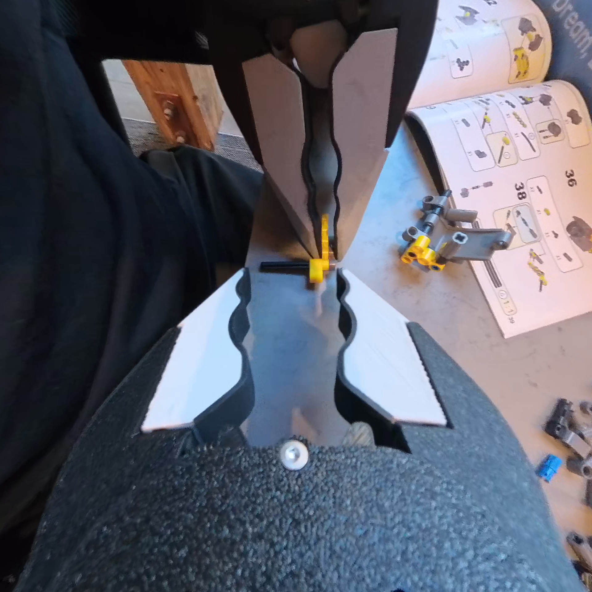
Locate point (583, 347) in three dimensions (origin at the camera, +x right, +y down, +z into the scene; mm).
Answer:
(188, 34, 162)

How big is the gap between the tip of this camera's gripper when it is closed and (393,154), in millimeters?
124

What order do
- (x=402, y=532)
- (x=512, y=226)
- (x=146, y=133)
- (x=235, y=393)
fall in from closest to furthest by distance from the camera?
(x=402, y=532)
(x=235, y=393)
(x=512, y=226)
(x=146, y=133)

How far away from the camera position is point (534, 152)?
0.591ft

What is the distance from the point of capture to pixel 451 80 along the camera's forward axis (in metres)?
0.191

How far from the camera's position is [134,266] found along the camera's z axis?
156 millimetres

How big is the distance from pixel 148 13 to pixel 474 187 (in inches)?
11.78

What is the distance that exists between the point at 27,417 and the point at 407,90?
0.221m

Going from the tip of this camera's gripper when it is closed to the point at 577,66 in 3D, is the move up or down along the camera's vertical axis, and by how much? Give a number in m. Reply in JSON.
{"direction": "up", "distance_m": 0.159}

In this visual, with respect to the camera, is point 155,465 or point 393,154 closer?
point 155,465

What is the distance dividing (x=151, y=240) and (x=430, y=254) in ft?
0.614

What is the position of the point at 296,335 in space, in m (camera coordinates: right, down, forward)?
(0.000, 0.024, 0.155)

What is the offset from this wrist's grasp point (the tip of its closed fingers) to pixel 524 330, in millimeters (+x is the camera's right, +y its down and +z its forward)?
(150, 37, 10)

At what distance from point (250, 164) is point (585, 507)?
3.546ft

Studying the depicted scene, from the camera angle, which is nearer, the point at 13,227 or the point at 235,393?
the point at 235,393

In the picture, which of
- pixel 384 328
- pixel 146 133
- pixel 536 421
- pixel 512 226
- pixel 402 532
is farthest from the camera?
pixel 146 133

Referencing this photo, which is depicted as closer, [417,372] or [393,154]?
[417,372]

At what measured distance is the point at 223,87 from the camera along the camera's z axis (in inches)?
4.54

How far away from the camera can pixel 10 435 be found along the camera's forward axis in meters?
0.111

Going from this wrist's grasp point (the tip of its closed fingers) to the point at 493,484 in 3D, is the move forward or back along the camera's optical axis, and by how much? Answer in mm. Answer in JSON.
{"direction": "back", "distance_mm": 102}

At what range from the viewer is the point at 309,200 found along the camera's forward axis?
134 mm

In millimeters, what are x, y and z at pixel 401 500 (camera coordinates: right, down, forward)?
(19, 37, 45)

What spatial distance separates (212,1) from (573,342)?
0.270 metres

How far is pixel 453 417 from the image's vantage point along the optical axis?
6.3 centimetres

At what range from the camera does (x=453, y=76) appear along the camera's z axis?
0.191 meters

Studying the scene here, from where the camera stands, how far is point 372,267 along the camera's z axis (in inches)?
6.58

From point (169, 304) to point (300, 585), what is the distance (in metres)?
0.172
